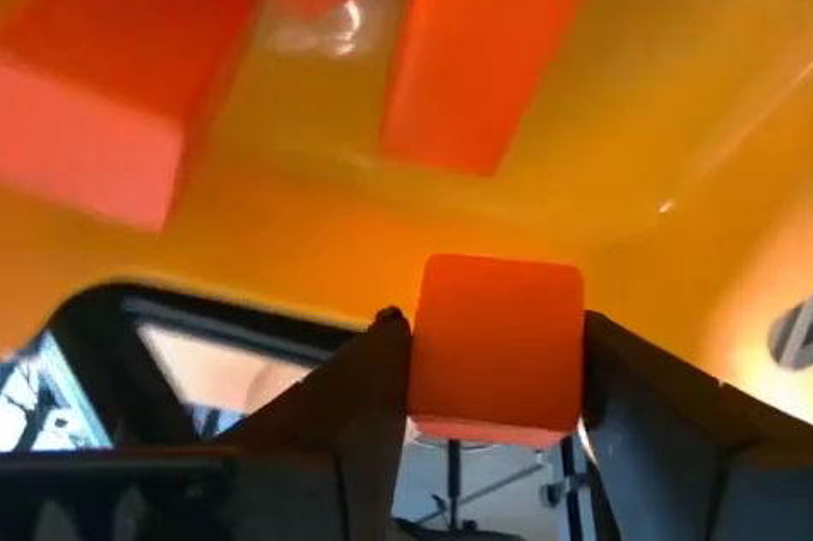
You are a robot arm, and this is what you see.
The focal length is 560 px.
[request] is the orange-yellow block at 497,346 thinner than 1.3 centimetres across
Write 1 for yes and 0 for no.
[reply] 0
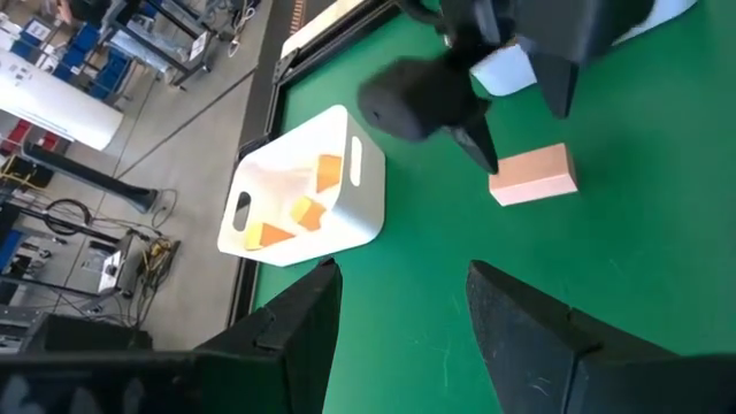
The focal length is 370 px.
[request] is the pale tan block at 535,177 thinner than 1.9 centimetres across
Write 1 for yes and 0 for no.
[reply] 0
